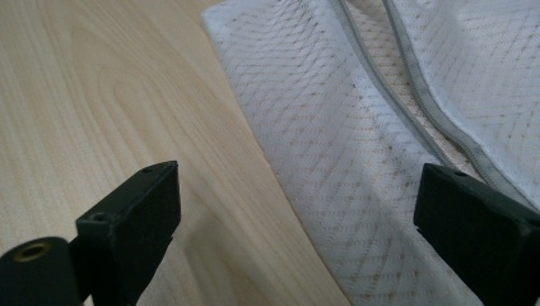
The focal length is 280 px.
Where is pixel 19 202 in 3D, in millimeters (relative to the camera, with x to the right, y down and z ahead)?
(-100, 20, 110)

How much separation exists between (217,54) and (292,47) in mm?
40

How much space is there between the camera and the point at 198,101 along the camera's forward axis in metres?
0.13

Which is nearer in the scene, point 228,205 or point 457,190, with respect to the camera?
point 457,190

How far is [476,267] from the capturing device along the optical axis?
0.213 feet

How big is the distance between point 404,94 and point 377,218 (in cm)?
6.5

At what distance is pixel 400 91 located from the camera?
0.13 meters

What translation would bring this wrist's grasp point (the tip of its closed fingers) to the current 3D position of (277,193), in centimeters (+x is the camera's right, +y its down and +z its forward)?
(-0.6, 1.0, 0.0)

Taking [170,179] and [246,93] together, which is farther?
[246,93]

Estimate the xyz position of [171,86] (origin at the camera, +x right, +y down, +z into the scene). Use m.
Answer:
(-0.049, -0.033, 0.137)

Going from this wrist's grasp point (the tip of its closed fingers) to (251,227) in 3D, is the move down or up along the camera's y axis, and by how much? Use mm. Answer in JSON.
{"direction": "down", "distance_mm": 22}

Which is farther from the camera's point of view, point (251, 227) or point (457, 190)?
point (251, 227)

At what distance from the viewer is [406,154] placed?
11.2 cm

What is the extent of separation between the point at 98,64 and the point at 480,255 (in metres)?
0.17

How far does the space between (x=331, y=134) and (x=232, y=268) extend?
0.221 ft

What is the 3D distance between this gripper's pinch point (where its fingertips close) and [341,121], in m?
0.03

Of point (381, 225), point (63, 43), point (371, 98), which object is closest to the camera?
point (381, 225)

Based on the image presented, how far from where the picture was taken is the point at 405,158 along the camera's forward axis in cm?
11.2

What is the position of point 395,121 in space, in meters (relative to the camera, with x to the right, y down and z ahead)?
(0.055, -0.014, 0.121)

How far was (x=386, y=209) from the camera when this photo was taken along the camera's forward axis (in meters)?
0.11

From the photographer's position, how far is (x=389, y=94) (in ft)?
0.43

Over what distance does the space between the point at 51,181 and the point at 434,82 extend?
17.4 centimetres

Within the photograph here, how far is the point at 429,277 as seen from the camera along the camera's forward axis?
0.10m

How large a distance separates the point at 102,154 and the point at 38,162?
27 mm

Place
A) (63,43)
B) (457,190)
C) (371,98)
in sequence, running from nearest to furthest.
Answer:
(457,190), (371,98), (63,43)

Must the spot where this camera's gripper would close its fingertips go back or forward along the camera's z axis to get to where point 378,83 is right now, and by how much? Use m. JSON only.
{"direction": "forward", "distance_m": 0.021}

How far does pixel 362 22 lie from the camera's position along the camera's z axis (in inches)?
5.98
